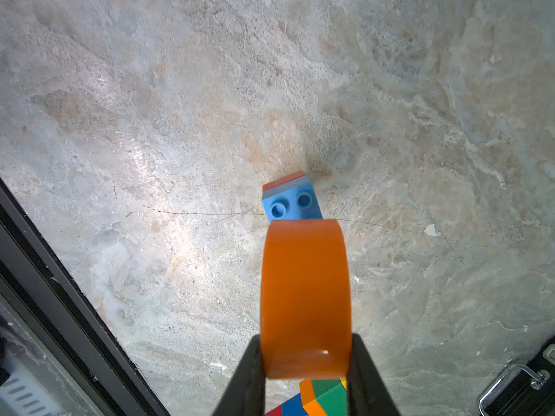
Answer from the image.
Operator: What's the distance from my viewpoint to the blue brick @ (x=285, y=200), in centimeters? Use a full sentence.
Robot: The blue brick @ (x=285, y=200) has a depth from the camera of 13.9 centimeters.
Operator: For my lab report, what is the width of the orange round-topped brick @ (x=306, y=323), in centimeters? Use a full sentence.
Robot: The orange round-topped brick @ (x=306, y=323) has a width of 3.0 centimeters.
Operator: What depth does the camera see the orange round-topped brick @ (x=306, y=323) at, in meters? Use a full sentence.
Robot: The camera is separated from the orange round-topped brick @ (x=306, y=323) by 0.078 meters.
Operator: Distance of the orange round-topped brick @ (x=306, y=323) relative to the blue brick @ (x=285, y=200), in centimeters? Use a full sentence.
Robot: The real-world distance between the blue brick @ (x=285, y=200) and the orange round-topped brick @ (x=306, y=323) is approximately 7.4 centimeters.
